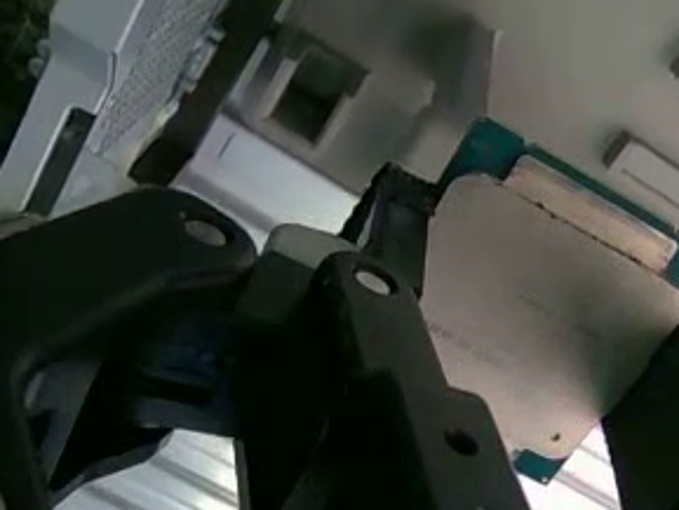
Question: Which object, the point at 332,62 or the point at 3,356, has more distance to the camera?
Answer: The point at 332,62.

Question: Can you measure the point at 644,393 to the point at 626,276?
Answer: 0.8 inches.

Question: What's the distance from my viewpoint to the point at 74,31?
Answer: 9.3 inches.

